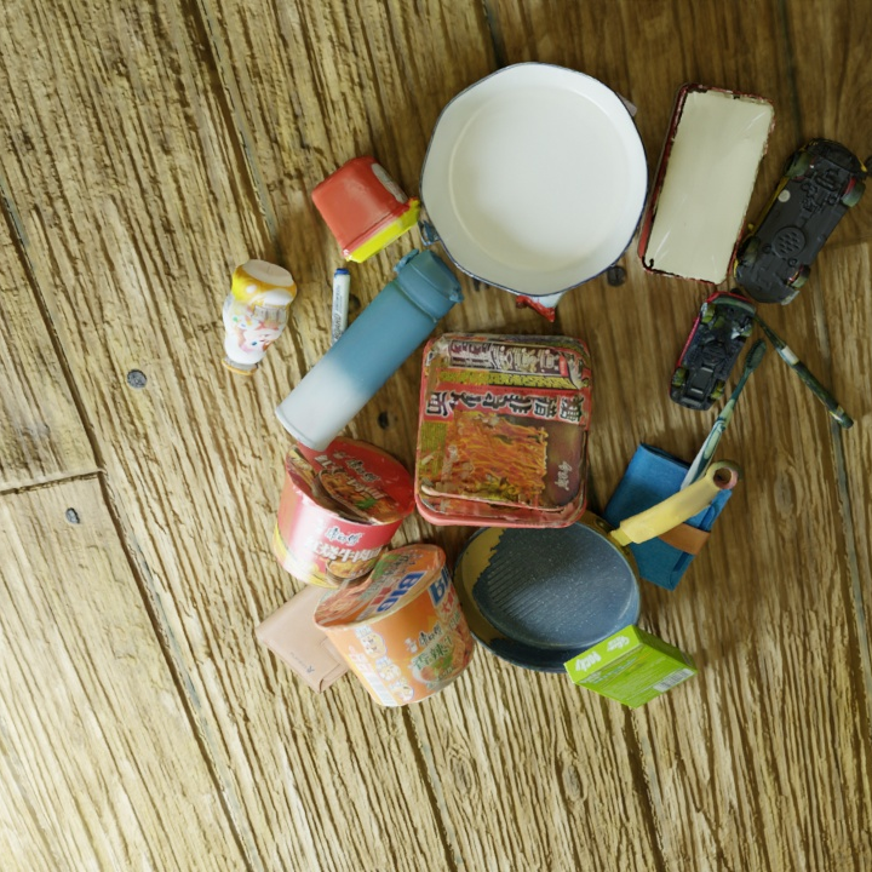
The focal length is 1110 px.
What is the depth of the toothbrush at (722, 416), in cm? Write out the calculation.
Opposite edges: (764, 341), (688, 485)
Actual span parallel to the image plane ≈ 16.0 cm
Span in pixels = √((764 − 688)² + (485 − 341)²) = 163 px
Distance from the camera = focal length × actual span / span in pixels = 1110 × 16.0 / 163 = 109.0 cm
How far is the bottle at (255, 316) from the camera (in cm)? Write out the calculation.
Opposite edges: (271, 262), (237, 372)
Actual span parallel to the image plane ≈ 11.3 cm
Span in pixels = √((271 − 237)² + (372 − 262)²) = 115 px
Distance from the camera = focal length × actual span / span in pixels = 1110 × 11.3 / 115 = 109.1 cm
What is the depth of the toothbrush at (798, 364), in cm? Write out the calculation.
Opposite edges: (755, 316), (850, 428)
Actual span parallel to the image plane ≈ 14.2 cm
Span in pixels = √((850 − 755)² + (428 − 316)²) = 147 px
Distance from the camera = focal length × actual span / span in pixels = 1110 × 14.2 / 147 = 107.2 cm
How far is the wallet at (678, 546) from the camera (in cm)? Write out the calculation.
Opposite edges: (687, 466), (635, 561)
Actual span parallel to the image plane ≈ 11.3 cm
Span in pixels = √((687 − 635)² + (561 − 466)²) = 108 px
Distance from the camera = focal length × actual span / span in pixels = 1110 × 11.3 / 108 = 116.1 cm
